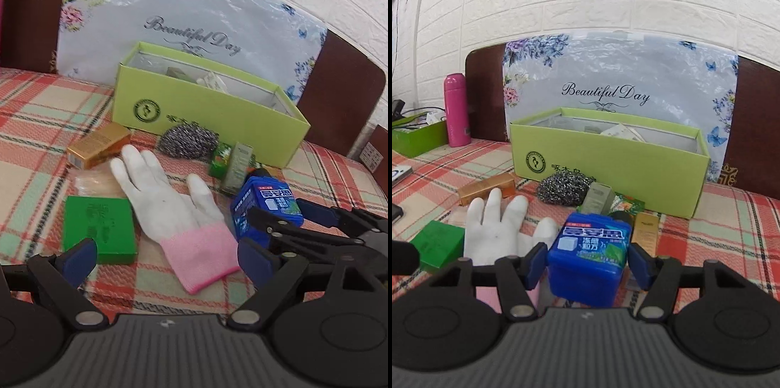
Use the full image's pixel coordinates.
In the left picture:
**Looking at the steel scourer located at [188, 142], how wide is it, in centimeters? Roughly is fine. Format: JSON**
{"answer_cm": 4}

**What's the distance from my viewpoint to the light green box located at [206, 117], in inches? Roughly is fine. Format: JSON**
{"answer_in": 13}

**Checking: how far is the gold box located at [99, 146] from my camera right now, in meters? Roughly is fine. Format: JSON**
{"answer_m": 0.27}

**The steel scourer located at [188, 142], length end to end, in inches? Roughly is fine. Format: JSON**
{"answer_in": 3}

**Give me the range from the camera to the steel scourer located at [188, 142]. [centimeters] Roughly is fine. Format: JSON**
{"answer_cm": 31}

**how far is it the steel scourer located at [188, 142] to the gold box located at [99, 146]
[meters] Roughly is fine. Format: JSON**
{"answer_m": 0.10}

